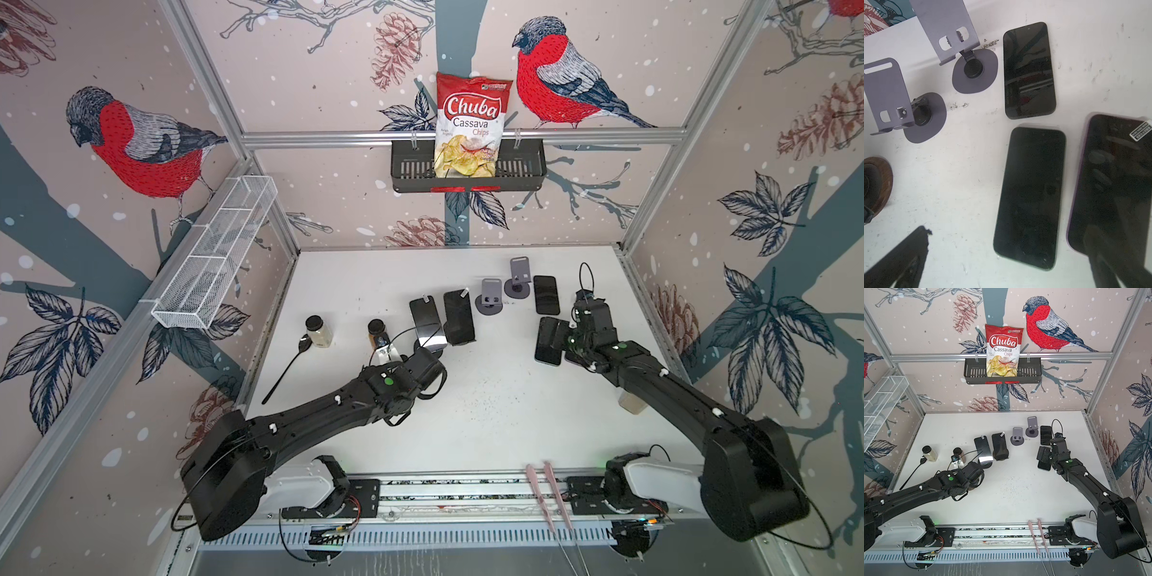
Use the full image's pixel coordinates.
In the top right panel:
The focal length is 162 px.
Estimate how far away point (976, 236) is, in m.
0.201
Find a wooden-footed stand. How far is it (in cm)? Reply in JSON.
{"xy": [885, 179], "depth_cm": 24.7}
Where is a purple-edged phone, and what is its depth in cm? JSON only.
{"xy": [1115, 179], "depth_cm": 17.7}
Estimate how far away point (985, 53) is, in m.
0.279
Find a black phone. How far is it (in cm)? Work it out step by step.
Position in the image: (1030, 197)
Edge pixels: (1000, 195), (1061, 200)
Apparent size = √((1061 - 1000)² + (200 - 195)²) = 61 px
Actual size ≈ 7.1 cm
Distance = focal length × actual size / apparent size = 162 × 7.1 / 61 = 18.9 cm
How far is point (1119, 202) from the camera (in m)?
0.171
